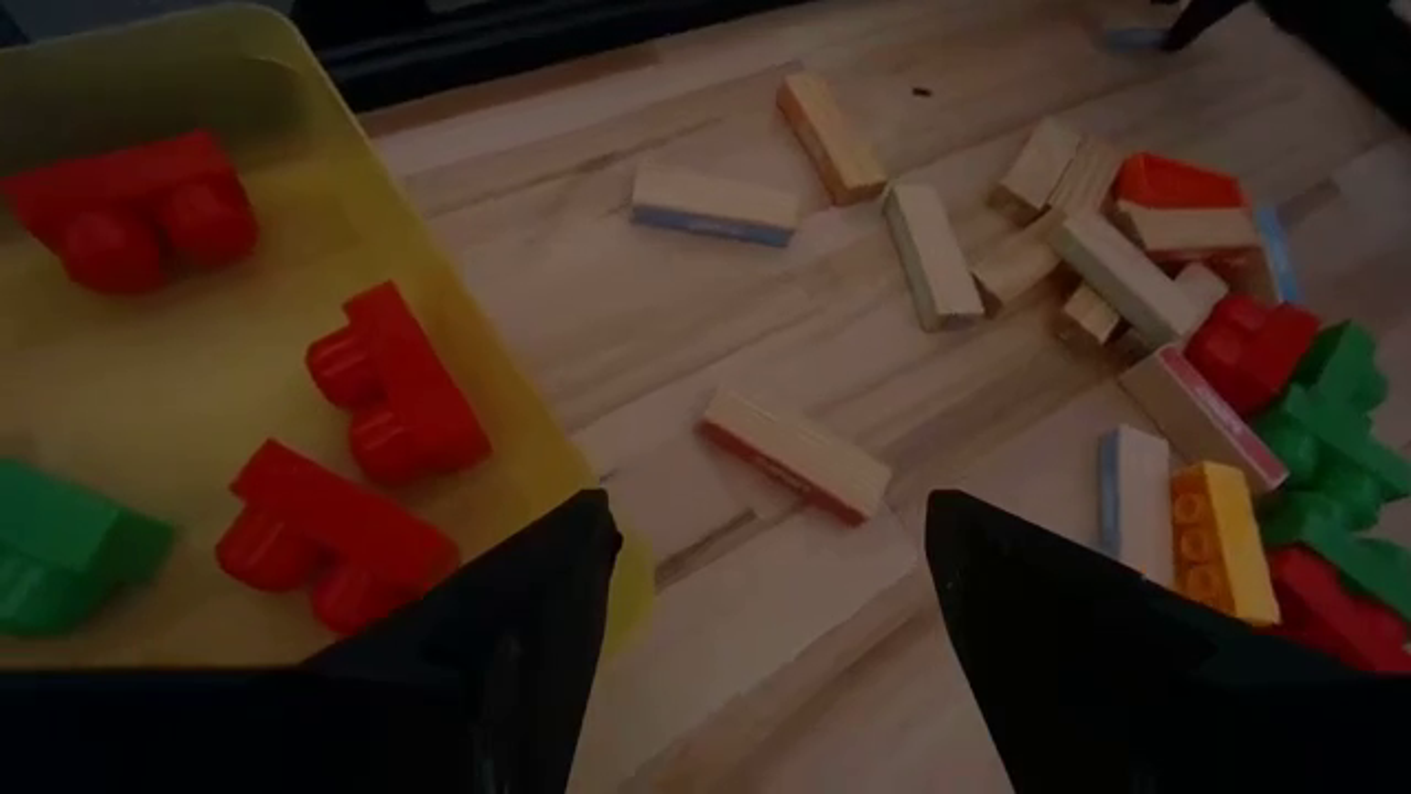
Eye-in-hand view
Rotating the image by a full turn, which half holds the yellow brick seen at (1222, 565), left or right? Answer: right
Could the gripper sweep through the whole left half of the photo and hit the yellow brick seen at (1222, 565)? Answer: no
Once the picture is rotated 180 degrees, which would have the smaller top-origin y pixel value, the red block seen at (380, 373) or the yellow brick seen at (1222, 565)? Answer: the yellow brick
